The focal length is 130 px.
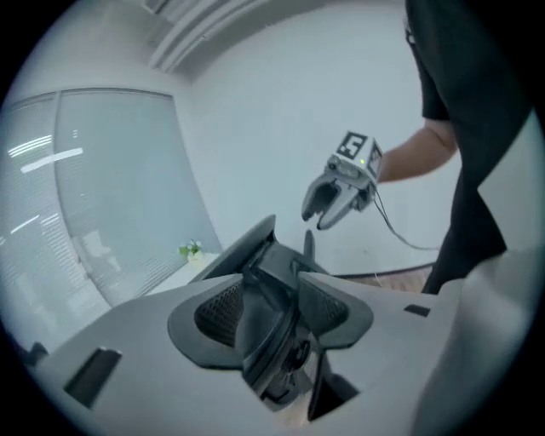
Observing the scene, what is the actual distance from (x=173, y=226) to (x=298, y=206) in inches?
40.31

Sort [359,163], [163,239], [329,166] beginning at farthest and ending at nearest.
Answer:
[163,239] > [329,166] > [359,163]

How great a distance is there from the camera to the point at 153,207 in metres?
0.756

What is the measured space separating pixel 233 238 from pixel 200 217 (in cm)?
39.0

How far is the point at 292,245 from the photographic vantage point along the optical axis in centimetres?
111.2

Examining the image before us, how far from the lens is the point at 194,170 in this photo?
44.02 inches

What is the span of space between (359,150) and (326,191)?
111mm

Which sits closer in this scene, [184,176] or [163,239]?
[163,239]

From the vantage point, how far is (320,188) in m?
0.270

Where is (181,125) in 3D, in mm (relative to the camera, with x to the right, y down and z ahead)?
(-878, -889, 934)

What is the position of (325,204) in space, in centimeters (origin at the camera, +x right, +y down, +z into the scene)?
(12.6, -2.9, 28.9)

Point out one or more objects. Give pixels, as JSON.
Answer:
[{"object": "cable", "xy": [394, 232]}]

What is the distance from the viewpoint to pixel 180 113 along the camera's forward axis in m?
0.895

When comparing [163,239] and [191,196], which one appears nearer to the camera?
[163,239]

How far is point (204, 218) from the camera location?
118.3 centimetres

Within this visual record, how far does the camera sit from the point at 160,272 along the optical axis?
736 millimetres

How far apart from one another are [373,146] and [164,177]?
4.133 feet

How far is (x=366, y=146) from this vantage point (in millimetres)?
178
